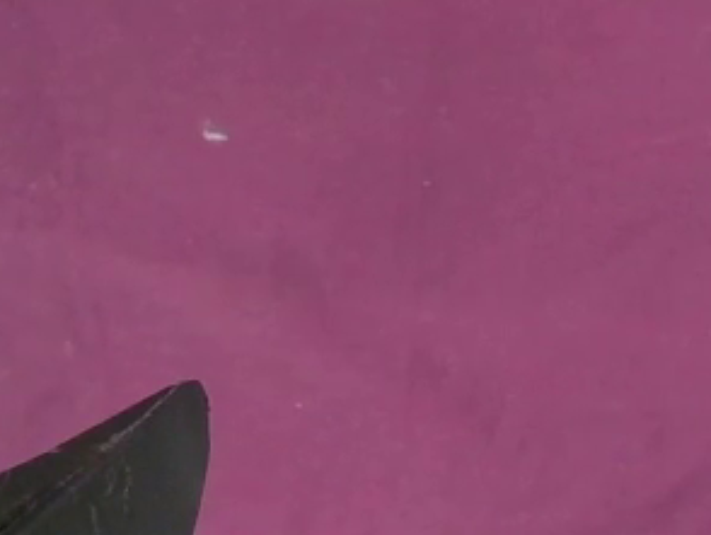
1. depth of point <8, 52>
0.333 m
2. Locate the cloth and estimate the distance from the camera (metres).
<412, 61>, 0.299 m
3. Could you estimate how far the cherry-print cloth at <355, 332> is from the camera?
No cherry-print cloth in this image
